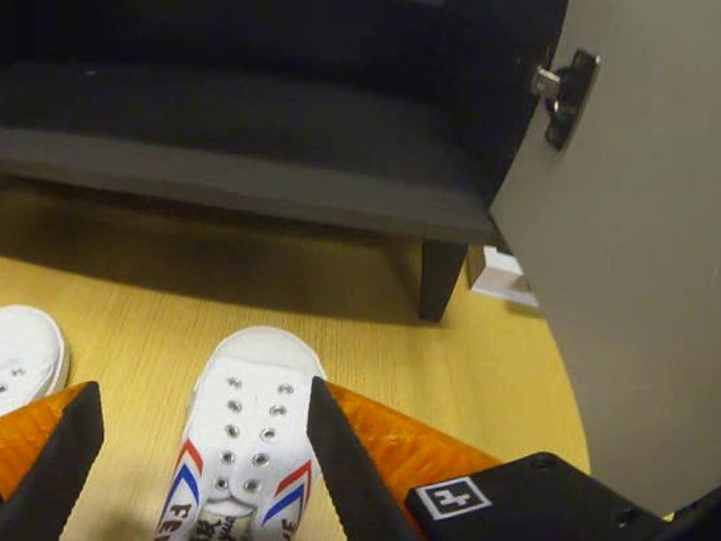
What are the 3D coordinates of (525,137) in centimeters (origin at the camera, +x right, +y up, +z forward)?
(11.1, 8.7, 24.6)

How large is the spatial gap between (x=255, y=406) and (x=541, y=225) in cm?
19.4

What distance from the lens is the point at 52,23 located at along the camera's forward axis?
0.322 meters

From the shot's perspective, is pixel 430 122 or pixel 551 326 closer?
pixel 551 326

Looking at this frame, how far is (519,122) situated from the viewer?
0.827 feet

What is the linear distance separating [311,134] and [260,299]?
0.149 m

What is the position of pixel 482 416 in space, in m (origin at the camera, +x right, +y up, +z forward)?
(0.104, -0.127, 0.306)

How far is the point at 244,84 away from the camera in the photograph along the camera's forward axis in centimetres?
34.6

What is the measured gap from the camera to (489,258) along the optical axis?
400 millimetres

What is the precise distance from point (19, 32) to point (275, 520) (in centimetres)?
54.6

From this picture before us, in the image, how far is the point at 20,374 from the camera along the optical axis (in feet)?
0.582

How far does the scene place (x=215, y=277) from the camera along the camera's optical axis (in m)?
0.329

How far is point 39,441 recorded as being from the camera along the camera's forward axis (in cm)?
8.6

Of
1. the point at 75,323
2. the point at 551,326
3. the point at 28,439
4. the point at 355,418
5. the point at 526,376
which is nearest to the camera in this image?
the point at 28,439

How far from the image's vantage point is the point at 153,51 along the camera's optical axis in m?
0.389

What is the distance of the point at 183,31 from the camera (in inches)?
15.01

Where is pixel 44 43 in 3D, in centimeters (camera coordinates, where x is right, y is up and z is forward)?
(-35.5, 30.8, 33.0)

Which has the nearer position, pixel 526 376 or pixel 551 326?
pixel 551 326

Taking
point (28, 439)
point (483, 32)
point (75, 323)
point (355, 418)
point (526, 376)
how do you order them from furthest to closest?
1. point (526, 376)
2. point (483, 32)
3. point (75, 323)
4. point (355, 418)
5. point (28, 439)

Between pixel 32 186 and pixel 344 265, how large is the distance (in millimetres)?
330

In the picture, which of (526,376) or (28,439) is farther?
(526,376)

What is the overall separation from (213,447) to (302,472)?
48mm

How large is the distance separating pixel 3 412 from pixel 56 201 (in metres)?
0.270
